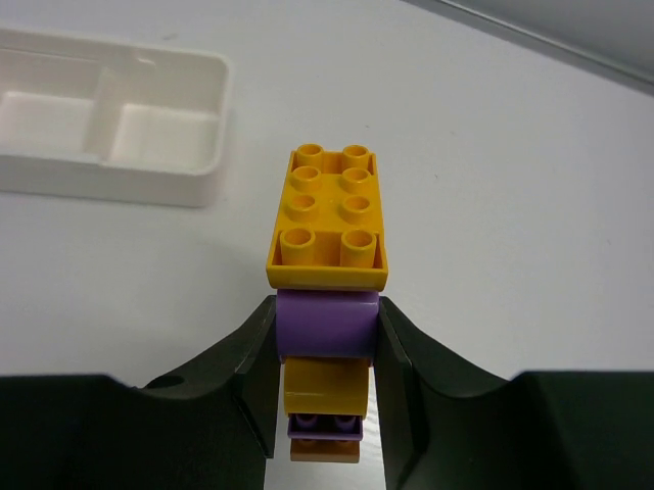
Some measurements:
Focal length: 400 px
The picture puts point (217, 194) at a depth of 30 cm.
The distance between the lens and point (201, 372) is 8 cm.
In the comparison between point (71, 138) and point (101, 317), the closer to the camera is point (101, 317).
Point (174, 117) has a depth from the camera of 32 cm.
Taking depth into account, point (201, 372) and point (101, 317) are 22 cm apart.
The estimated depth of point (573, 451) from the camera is 3 cm.
